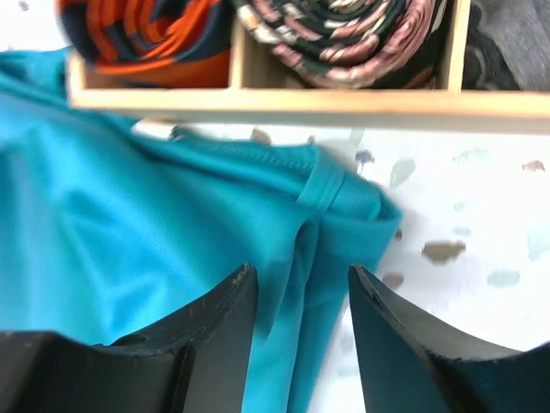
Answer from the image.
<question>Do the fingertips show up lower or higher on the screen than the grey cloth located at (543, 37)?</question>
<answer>lower</answer>
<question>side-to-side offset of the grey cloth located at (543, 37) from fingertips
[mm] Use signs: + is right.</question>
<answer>+75</answer>
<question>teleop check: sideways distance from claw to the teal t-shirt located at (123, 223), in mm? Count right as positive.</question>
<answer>-76</answer>
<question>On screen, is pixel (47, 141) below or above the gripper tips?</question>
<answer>above</answer>
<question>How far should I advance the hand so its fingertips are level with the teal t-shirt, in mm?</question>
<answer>19</answer>
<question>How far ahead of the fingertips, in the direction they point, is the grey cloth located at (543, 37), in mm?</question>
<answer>35</answer>
